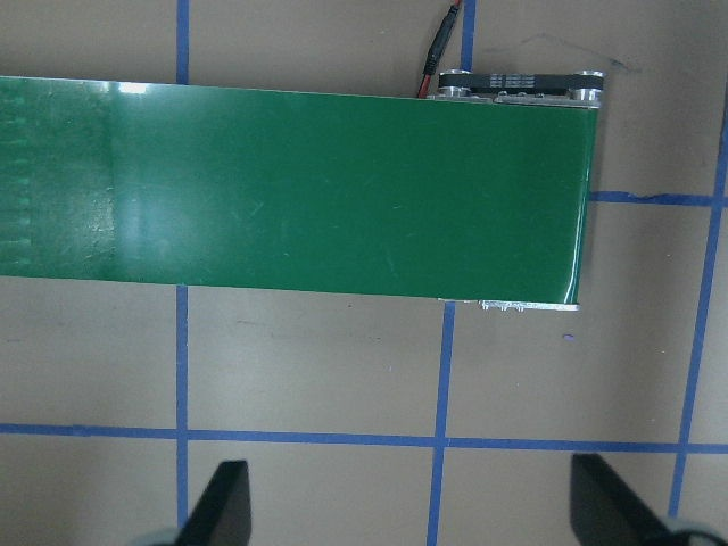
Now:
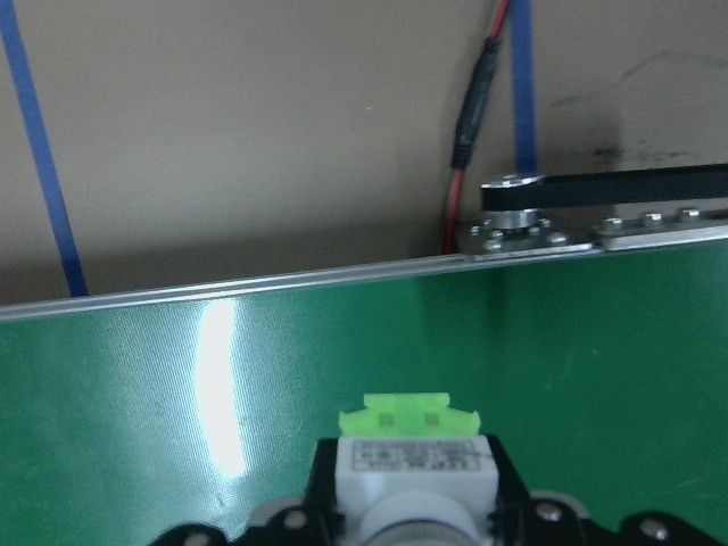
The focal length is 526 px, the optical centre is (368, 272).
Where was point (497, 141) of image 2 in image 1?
[450, 64]
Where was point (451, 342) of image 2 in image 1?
[410, 138]
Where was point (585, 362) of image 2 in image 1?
[477, 162]
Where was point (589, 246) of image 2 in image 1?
[486, 98]
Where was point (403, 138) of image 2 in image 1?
[399, 51]
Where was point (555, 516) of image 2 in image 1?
on the gripper
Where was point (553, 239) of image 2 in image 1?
[469, 93]
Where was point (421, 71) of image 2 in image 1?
[415, 16]
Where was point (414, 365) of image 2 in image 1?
[389, 148]
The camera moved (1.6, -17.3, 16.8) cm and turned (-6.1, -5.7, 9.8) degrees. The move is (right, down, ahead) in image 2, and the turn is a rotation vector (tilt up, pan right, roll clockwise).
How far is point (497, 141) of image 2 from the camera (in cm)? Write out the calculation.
Same point in image 1: (450, 64)
Lens distortion: small
Corrected for the turn = (450, 64) rotated by (6.1, 5.7, -9.8) degrees = (466, -25)
Disparity in y = -25 − 141 = -166 px
Pixels from centre = -25 − 272 = -297 px
Depth = (focal length × move down − pixels from centre × move ahead) ÷ disparity = (526 × (-17.3) − (-297) × 16.8) ÷ (-166) = (-9099.8 − (-4989.6)) ÷ (-166) = -4110.2 ÷ (-166) = 24.8 cm
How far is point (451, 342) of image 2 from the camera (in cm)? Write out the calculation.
Same point in image 1: (410, 138)
Lens distortion: small
Corrected for the turn = (410, 138) rotated by (6.1, 5.7, -9.8) degrees = (436, 65)
Disparity in y = 65 − 342 = -277 px
Pixels from centre = 65 − 272 = -207 px
Depth = (focal length × move down − pixels from centre × move ahead) ÷ disparity = (526 × (-17.3) − (-207) × 16.8) ÷ (-277) = (-9099.8 − (-3477.6)) ÷ (-277) = -5622.2 ÷ (-277) = 20.3 cm
